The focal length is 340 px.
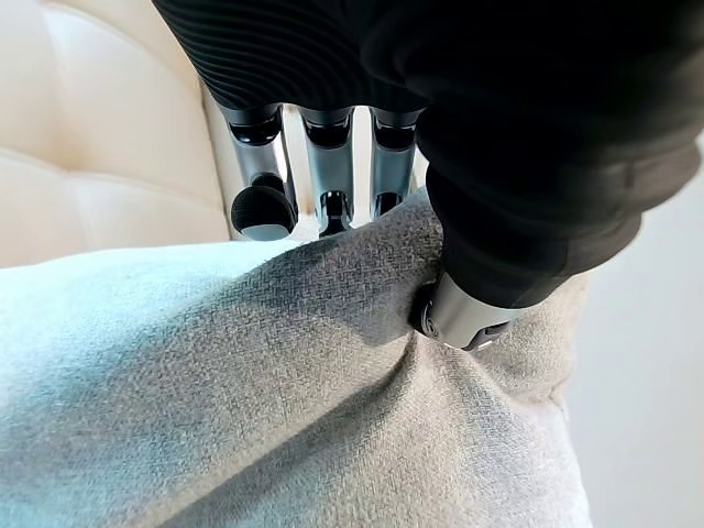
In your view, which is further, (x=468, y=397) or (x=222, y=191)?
(x=222, y=191)

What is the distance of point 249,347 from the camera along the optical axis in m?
0.083

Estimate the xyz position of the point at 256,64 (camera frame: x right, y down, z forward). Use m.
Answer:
(-0.023, -0.050, 0.078)

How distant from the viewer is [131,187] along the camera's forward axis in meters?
0.433

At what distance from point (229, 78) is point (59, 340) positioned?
3.94 inches

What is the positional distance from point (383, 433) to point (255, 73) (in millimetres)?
98

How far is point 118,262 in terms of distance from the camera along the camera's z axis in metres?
0.140

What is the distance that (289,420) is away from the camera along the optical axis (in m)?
0.088

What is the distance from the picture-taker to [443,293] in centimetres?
7.9

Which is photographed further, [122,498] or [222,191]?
[222,191]

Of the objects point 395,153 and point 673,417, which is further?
point 673,417

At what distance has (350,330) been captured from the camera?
0.087m

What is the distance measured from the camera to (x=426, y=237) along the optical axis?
0.282ft

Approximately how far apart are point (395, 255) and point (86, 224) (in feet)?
1.399

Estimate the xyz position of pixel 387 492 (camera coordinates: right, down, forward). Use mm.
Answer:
(8, 58, 95)

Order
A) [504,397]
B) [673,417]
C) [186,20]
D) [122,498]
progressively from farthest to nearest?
[673,417] → [504,397] → [122,498] → [186,20]

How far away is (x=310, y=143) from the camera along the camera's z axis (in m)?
0.136

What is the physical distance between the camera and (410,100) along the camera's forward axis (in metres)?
0.090

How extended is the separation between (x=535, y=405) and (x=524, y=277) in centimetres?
8.3

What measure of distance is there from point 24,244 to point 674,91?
443 millimetres

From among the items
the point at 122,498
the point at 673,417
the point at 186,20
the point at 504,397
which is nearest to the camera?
the point at 186,20

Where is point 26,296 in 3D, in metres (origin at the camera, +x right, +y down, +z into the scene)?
(-0.135, 0.005, 0.139)
